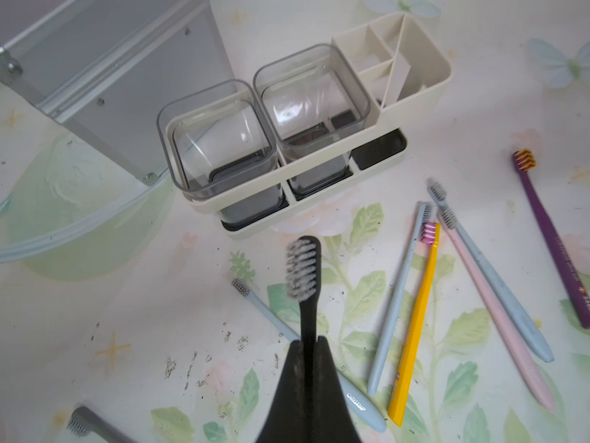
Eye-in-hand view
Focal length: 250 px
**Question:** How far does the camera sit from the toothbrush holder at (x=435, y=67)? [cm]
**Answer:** 19.3 cm

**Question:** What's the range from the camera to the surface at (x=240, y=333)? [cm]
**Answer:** 25.1 cm

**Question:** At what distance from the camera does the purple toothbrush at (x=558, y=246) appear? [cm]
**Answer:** 24.2 cm

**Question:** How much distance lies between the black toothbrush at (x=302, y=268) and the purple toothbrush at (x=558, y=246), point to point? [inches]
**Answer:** 12.2 in

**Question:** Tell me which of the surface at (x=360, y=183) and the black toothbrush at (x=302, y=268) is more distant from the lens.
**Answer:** the surface at (x=360, y=183)

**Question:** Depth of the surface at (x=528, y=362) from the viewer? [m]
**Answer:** 0.219 m

